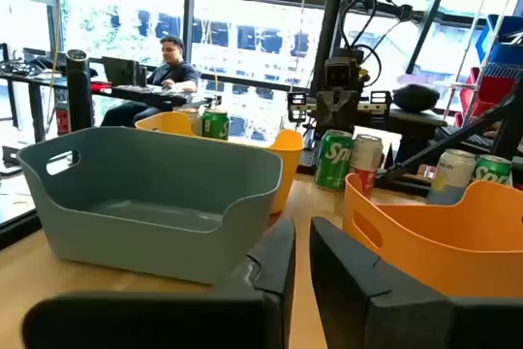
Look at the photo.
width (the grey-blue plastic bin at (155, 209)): 24.3 cm
